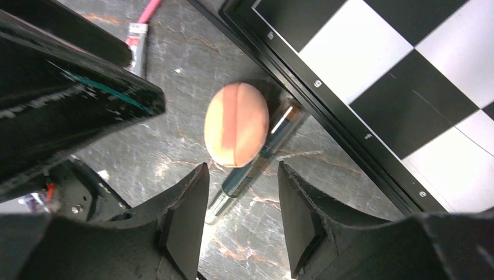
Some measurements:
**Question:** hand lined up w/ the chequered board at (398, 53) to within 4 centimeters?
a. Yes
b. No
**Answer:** b.

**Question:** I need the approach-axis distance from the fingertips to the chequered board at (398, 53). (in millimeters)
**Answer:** 16 millimeters

